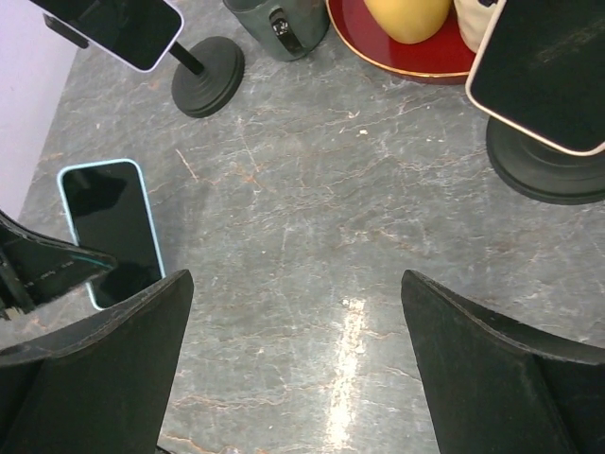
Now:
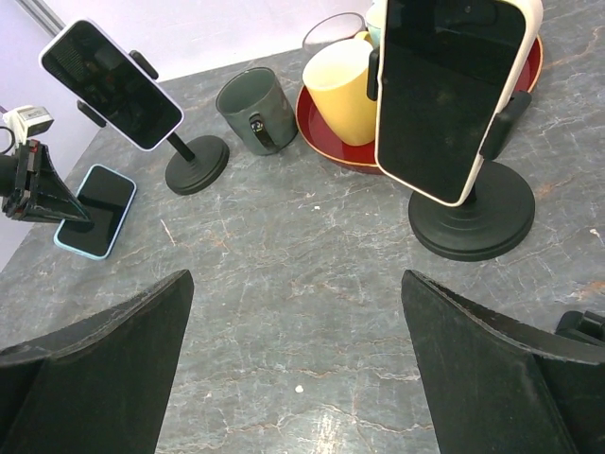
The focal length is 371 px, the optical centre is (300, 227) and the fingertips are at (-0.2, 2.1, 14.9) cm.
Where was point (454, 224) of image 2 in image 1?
[552, 159]
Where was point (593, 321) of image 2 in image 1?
out of view
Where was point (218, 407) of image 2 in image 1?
[273, 364]
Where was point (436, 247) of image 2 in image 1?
[523, 187]
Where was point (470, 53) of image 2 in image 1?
out of view
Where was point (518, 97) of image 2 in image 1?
out of view
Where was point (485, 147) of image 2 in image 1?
out of view
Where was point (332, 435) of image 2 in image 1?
[400, 400]
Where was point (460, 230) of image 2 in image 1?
[561, 166]
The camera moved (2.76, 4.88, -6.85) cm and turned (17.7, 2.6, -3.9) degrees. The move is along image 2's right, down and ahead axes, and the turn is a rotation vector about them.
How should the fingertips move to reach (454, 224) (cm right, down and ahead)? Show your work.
Same point in image 1: (552, 159)
Lens distortion: small
Corrected for the turn = (552, 159) rotated by (-17.7, -2.6, 3.9) degrees = (528, 291)
Disparity in x = 528 - 454 = 74 px
Pixels from centre = 528 - 300 = 228 px
Depth = (focal length * move right - pixels from centre * move ahead) / disparity = (371 * 2.76 - 228 * (-6.85)) / 74 = (1023.96 - (-1561.8)) / 74 = 2585.76 / 74 = 34.9 cm
Right of the camera = (x - centre x) * depth / focal length = (454 - 300) * 34.9 / 371 = 14.5 cm
Down from the camera = (y - centre y) * depth / focal length = (224 - 227) * 34.9 / 371 = -0.3 cm
Offset = (right, down, depth) - fingertips = (14.5, -0.3, 34.9) - (-0.2, 2.1, 14.9) = (14.7, -2.4, 20.0) cm
Between the fingers? no
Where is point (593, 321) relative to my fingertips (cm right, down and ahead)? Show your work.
Same point in image 1: out of view, so can't triangulate
Depth by eye ≈ 25.2 cm
Right of the camera ≈ 20.2 cm
Down from the camera ≈ 6.4 cm
Offset = (right, down, depth) - fingertips = (20.2, 6.4, 25.2) - (-0.2, 2.1, 14.9) = (20.4, 4.3, 10.3) cm
Between the fingers? no
